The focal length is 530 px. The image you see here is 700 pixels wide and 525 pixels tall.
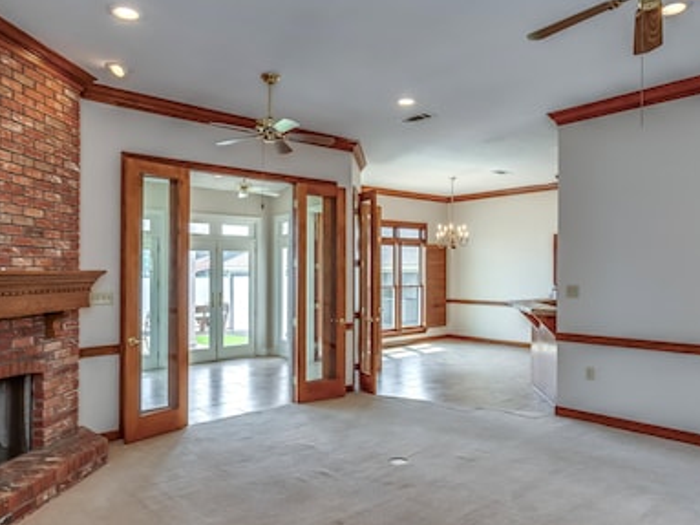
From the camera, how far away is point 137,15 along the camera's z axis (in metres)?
3.41

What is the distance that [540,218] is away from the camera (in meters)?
9.69

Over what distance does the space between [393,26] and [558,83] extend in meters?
1.79

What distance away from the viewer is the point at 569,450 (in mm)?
4258

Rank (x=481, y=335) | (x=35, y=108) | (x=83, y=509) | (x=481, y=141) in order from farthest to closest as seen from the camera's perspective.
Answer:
(x=481, y=335)
(x=481, y=141)
(x=35, y=108)
(x=83, y=509)

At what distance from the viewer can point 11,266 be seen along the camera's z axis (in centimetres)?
370

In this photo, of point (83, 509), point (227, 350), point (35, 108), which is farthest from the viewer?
point (227, 350)

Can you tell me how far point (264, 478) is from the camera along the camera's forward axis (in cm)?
379

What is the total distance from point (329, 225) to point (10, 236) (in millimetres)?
3401

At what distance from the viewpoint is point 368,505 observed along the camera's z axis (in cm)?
329

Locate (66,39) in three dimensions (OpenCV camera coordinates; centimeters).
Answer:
(-192, -152, 377)

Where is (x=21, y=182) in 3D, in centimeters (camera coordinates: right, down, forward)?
(-227, -55, 382)

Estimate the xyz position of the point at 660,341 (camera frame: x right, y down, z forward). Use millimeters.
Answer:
(2802, 709, 4657)

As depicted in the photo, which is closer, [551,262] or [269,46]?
[269,46]

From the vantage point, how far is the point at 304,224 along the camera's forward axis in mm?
6138

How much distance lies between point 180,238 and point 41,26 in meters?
2.02

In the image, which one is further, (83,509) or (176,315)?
(176,315)

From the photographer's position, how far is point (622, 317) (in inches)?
194

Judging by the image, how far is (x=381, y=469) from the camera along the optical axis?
3.91 metres

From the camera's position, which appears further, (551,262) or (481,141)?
(551,262)

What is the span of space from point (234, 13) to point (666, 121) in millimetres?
3783

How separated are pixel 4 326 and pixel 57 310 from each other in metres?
0.34

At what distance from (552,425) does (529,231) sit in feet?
18.2
